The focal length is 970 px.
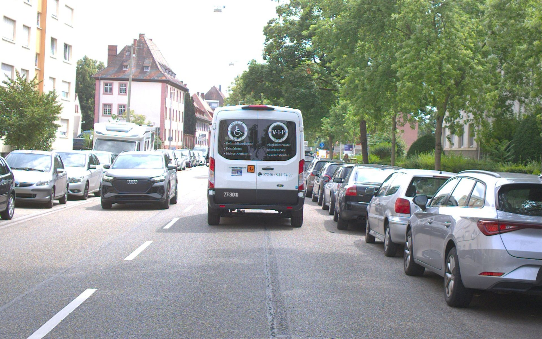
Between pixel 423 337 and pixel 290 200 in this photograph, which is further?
pixel 290 200

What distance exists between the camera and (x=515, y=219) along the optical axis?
30.8ft

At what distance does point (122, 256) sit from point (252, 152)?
5.16 m

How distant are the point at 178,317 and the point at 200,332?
31.4 inches

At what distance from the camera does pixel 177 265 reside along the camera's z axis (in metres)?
13.1

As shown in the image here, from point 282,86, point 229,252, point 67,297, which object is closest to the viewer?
point 67,297

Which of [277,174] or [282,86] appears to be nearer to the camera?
[277,174]

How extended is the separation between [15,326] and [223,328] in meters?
1.81

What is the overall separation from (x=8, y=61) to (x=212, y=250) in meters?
44.1

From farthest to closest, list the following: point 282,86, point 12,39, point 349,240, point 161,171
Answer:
point 282,86 > point 12,39 > point 161,171 > point 349,240

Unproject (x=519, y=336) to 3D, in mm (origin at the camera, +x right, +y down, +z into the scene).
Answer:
(2257, 1529, 8717)

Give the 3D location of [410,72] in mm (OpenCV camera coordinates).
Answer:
(5005, -3275, 34220)

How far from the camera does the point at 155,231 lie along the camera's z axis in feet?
63.6

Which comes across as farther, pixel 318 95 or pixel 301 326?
pixel 318 95

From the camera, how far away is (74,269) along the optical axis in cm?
1271

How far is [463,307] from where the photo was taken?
979 centimetres

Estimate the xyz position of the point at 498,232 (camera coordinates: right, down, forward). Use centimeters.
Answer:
(222, 63, 939)

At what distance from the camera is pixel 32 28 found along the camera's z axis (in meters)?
60.7

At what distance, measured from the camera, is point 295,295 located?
10484 mm

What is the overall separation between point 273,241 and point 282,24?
4479cm

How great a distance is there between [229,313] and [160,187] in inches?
708

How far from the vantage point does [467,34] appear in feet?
112

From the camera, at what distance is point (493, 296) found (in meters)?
10.1
